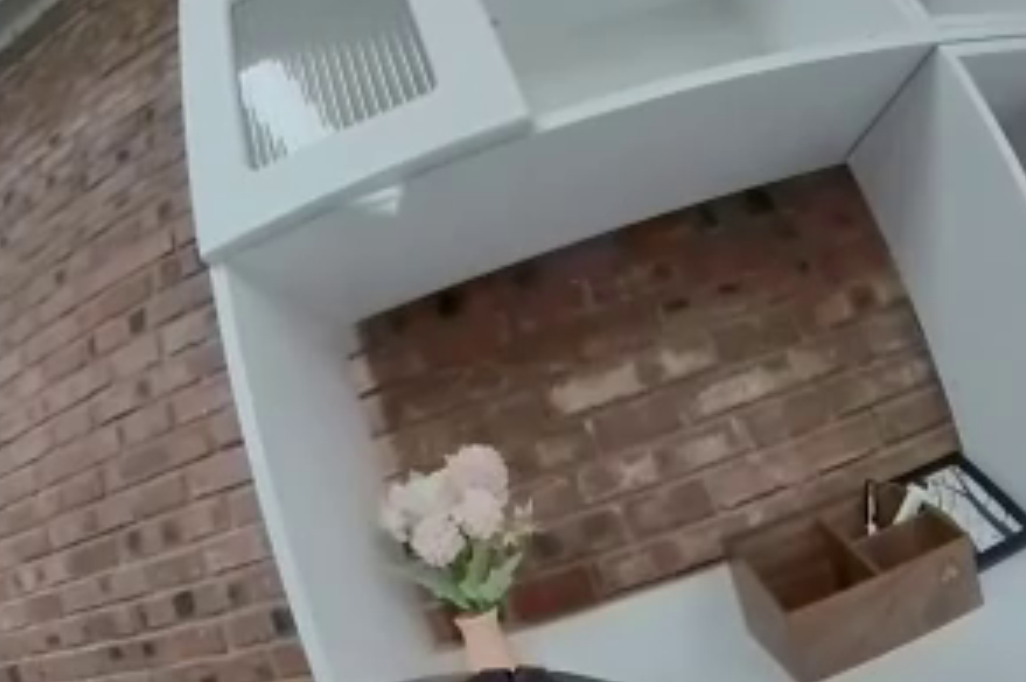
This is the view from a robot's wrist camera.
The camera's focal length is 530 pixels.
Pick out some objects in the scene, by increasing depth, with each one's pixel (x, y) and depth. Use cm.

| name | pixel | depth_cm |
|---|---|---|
| pink flower bouquet | [456, 533] | 43.0 |
| pink vase | [484, 641] | 51.6 |

